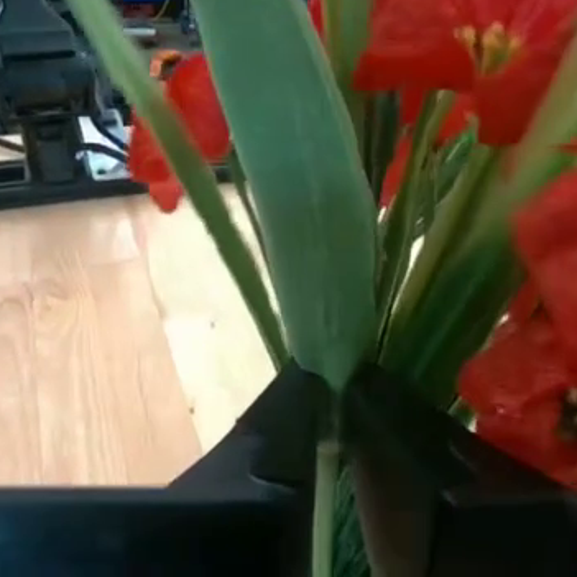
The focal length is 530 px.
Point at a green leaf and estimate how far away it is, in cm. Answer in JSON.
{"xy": [272, 74], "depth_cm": 8.3}
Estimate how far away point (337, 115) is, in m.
0.09
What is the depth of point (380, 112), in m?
0.09
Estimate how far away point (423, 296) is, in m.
0.10
